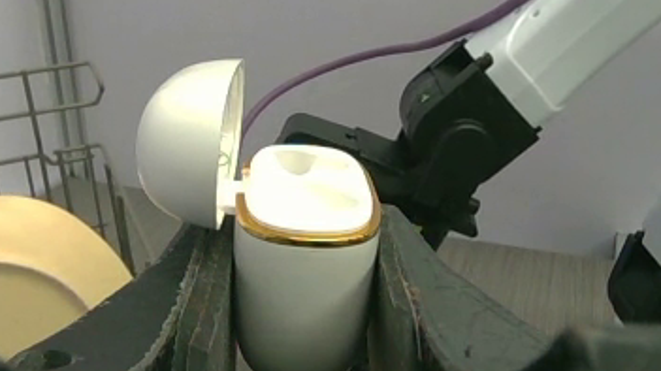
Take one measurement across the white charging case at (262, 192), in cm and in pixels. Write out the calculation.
Physical span ≈ 5.1 cm
Edge pixels: (188, 68), (357, 351)
Span in pixels = √((357 − 188)² + (351 − 68)²) = 330 px
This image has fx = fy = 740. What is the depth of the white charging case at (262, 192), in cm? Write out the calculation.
Distance = focal length × physical span ÷ span in pixels = 740 × 5.1 ÷ 330 = 11.4 cm
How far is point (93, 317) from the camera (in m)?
0.089
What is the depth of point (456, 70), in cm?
42.8
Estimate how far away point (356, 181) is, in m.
0.120
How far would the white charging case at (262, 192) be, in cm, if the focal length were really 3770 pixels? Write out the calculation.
Distance = focal length × physical span ÷ span in pixels = 3770 × 5.1 ÷ 330 = 58.3 cm
